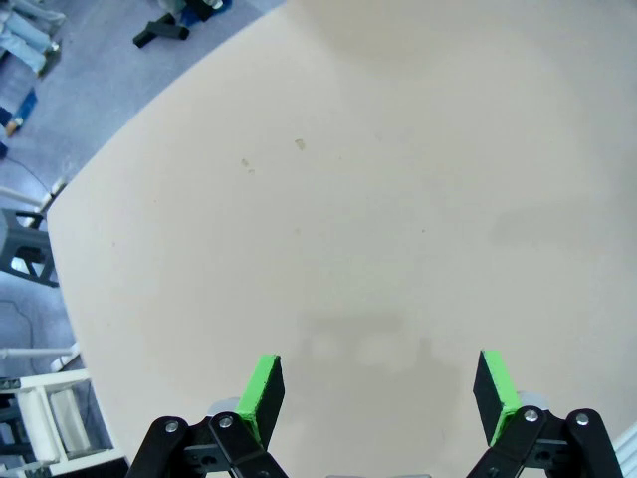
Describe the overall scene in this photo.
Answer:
A pale, nearly empty tabletop fills most of the view, with a few small marks and soft shadows on its surface. Two black gripper fingers with bright green pads reach in from the bottom edge. Beyond the table on the left, a bluish-grey floor holds a dark stool and various other items.
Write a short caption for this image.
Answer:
An open robot gripper hovers over a bare, light-coloured table.
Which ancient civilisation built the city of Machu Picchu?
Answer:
Machu Picchu was built by the Inca civilisation.
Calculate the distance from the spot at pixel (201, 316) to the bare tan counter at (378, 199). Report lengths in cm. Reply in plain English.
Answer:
My estimate is 20cm.
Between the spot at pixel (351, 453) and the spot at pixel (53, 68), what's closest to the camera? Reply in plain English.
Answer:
Going with the spot at pixel (351, 453).
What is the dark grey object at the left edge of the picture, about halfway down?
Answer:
It looks like a small plastic stool standing on the floor.
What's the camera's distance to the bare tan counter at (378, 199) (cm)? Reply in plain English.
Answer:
It's roughly 30cm from the lens.
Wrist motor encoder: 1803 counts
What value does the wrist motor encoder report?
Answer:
The wrist motor encoder reports 1803 counts.
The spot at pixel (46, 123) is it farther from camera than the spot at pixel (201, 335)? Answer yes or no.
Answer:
Yes.
